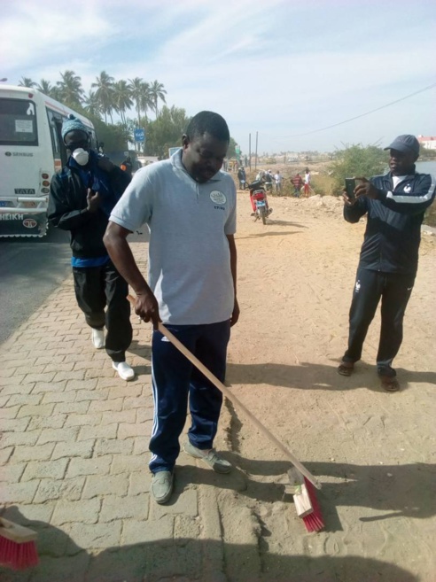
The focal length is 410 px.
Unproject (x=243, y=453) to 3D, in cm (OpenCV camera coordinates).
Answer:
(18, 114, 292)

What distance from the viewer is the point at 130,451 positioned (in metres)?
2.82

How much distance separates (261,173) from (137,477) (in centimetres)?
2286

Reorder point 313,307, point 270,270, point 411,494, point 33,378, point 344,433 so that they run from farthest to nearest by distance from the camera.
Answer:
point 270,270 > point 313,307 > point 33,378 > point 344,433 > point 411,494

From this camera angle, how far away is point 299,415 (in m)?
3.36

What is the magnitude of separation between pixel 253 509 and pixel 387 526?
0.76 metres

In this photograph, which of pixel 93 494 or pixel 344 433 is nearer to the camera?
pixel 93 494

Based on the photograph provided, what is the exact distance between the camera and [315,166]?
238 ft

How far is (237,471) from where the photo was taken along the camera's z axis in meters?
2.71

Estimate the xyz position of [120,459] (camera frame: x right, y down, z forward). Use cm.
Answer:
(-64, 111, 274)

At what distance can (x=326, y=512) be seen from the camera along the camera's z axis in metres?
2.43

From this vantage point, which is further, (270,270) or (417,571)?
(270,270)

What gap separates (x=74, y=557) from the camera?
207 centimetres

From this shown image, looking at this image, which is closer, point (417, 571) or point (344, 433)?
point (417, 571)

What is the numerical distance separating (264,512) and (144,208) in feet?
6.12

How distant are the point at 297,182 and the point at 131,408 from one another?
2206cm

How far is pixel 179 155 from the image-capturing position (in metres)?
2.21

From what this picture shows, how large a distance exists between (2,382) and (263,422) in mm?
2322

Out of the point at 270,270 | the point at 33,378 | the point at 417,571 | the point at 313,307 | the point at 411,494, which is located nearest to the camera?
the point at 417,571

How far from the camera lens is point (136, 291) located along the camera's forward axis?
2.18m

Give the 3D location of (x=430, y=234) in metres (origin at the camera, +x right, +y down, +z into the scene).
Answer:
(5.62, -1.50, 10.97)

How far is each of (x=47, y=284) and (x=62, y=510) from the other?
16.5ft

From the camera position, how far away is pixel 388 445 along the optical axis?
119 inches
